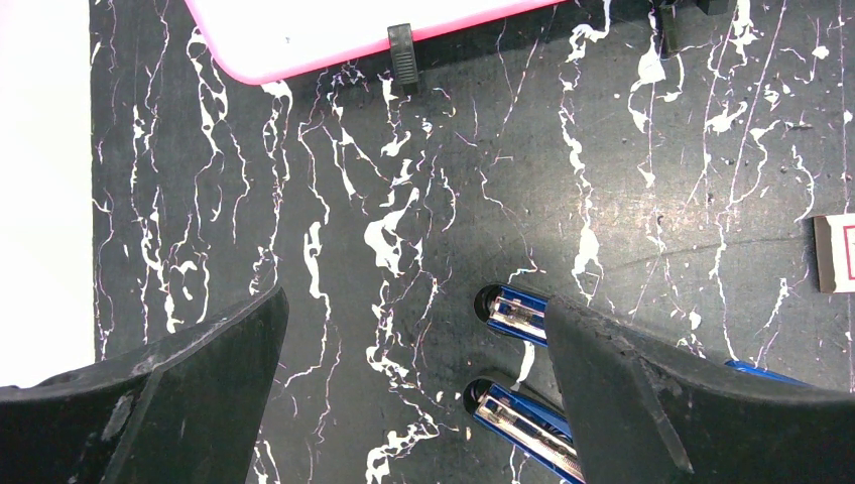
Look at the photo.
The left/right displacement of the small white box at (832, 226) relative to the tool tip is 0.206 meters to the right.
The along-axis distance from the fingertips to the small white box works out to 0.062 meters.
